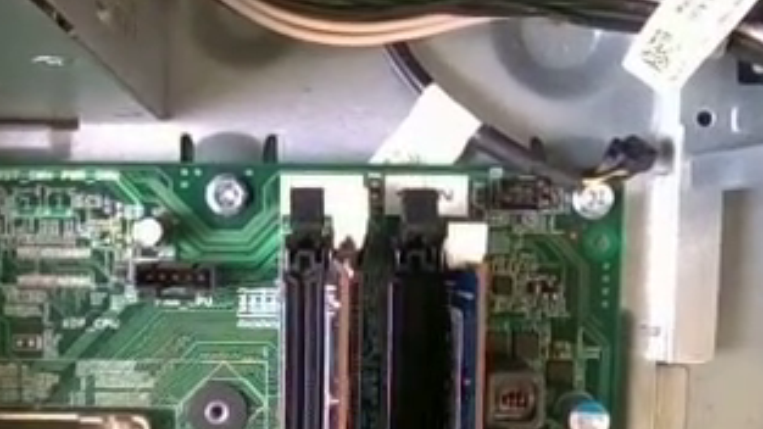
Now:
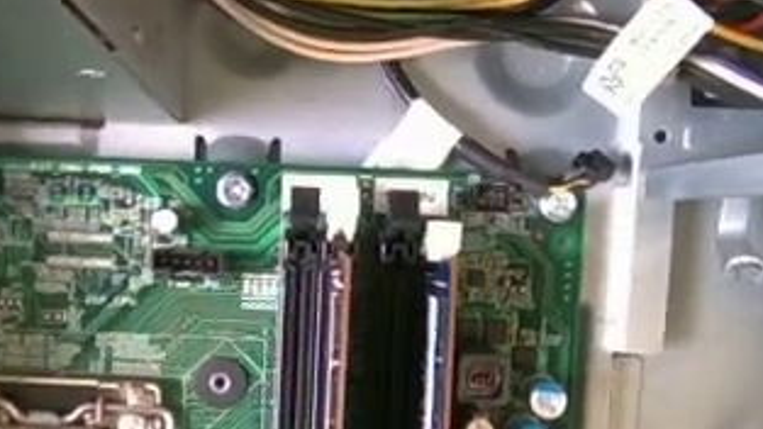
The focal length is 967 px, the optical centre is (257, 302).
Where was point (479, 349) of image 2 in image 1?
[508, 366]
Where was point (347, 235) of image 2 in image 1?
[356, 241]
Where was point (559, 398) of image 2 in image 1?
[601, 419]
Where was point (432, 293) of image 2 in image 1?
[455, 304]
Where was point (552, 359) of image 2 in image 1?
[590, 374]
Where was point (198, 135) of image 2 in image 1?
[184, 133]
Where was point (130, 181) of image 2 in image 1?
[108, 188]
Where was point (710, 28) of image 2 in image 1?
out of view
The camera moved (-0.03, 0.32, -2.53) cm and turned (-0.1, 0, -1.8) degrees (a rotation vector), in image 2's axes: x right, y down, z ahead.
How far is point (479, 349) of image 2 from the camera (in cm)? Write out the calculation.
Same point in image 1: (508, 366)
Lens distortion: small
Without the rotation = (508, 366) rotated by (0.1, 0, 1.8) degrees = (506, 372)
Shift in x = 506 - 479 = 27 px
Pixels from centre = 506 - 257 = 249 px
Depth = (focal length × move right - pixels from centre × move ahead) / shift = (967 × (-0.03) - 249 × (-2.53)) / 27 = (-29.01 - (-629.97)) / 27 = 600.96 / 27 = 22.3 cm
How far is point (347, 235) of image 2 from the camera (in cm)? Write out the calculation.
Same point in image 1: (356, 241)
Lens distortion: small
Without the rotation = (356, 241) rotated by (0.1, 0, 1.8) degrees = (358, 242)
Shift in x = 358 - 347 = 11 px
Pixels from centre = 358 - 257 = 101 px
Depth = (focal length × move right - pixels from centre × move ahead) / shift = (967 × (-0.03) - 101 × (-2.53)) / 11 = (-29.01 - (-255.53)) / 11 = 226.52 / 11 = 20.6 cm
